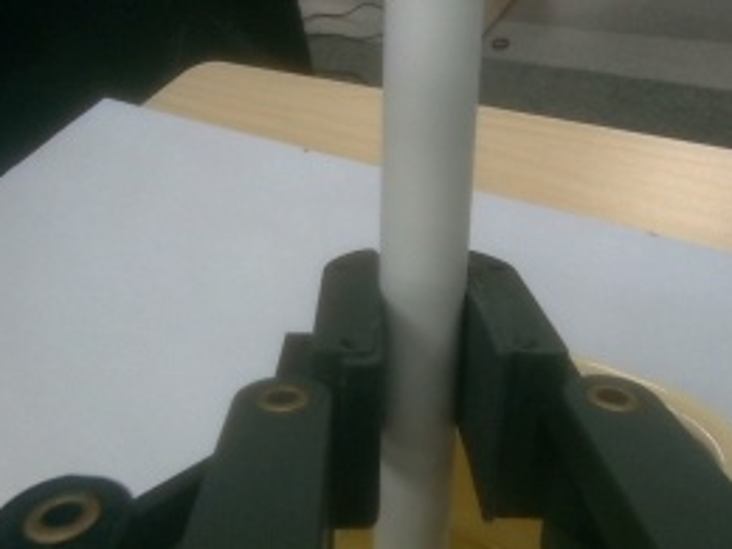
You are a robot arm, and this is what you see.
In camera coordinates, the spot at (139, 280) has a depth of 31.9 centimeters.
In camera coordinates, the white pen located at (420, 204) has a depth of 8.6 centimeters.
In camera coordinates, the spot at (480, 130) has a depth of 38.2 centimeters.
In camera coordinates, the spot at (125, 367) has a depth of 28.2 centimeters.
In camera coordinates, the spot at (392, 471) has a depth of 9.8 centimeters.
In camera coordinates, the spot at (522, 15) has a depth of 177.0 centimeters.
